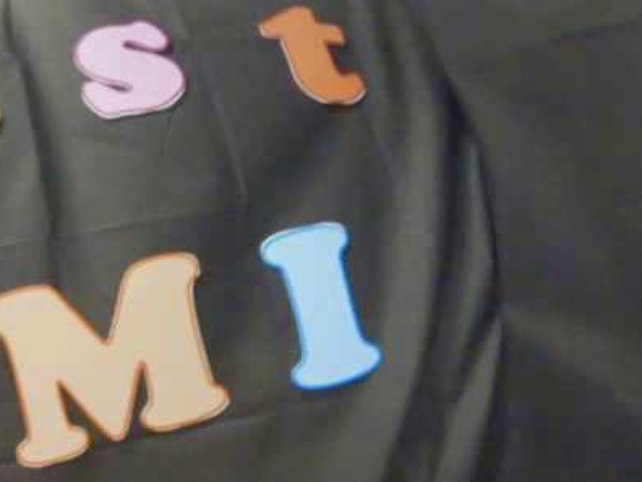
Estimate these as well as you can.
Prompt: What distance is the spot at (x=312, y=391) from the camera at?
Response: 95 centimeters

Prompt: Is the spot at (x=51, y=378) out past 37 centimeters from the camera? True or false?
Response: True

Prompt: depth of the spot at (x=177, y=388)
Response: 83 centimeters

